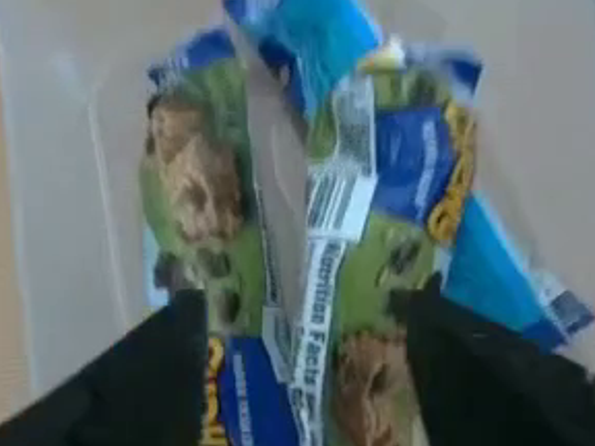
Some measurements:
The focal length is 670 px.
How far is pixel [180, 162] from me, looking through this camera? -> 162 millimetres
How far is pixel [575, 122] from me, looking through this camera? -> 202 millimetres
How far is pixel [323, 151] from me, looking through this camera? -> 155 millimetres
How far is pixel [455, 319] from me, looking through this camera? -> 96 millimetres
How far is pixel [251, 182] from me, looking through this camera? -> 168 millimetres
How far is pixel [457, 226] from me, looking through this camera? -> 152 millimetres
